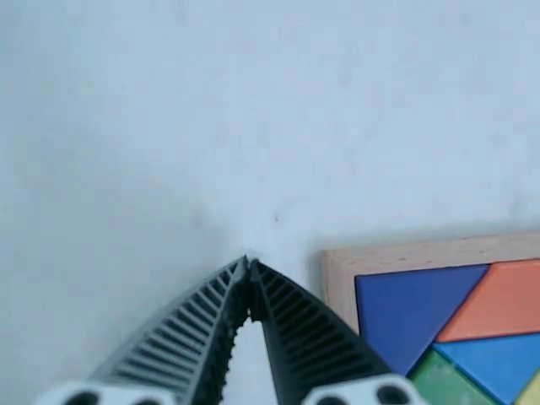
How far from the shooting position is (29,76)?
0.148 meters

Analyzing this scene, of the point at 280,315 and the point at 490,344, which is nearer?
the point at 280,315

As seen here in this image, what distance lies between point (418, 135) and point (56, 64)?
14.2cm

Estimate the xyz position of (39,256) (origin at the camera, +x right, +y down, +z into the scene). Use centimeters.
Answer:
(-8.8, 1.9, 14.4)

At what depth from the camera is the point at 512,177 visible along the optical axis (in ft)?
0.478

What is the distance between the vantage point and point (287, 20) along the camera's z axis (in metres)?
0.150

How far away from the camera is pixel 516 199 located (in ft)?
0.477

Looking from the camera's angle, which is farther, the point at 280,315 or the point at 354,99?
the point at 354,99

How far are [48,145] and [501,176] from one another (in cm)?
17.4

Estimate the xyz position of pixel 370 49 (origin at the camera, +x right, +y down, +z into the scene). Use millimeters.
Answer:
(38, -61, 149)

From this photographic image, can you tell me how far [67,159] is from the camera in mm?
147

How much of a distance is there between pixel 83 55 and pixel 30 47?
0.85 inches

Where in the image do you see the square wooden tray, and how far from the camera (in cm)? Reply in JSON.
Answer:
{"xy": [337, 264], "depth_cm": 14.1}

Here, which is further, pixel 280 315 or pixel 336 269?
pixel 336 269

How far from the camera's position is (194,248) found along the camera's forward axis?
14.5cm

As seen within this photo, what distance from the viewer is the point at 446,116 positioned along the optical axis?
14.7cm

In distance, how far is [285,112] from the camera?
148 mm

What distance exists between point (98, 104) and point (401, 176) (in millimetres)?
120
